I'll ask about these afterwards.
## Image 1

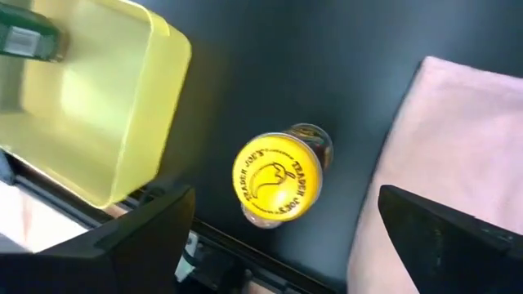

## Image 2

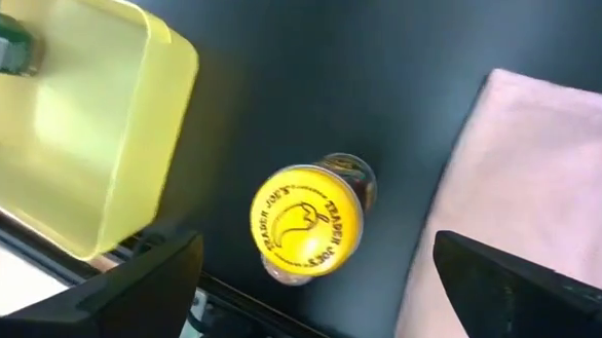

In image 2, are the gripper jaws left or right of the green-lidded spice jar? right
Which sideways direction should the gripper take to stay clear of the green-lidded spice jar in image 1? right
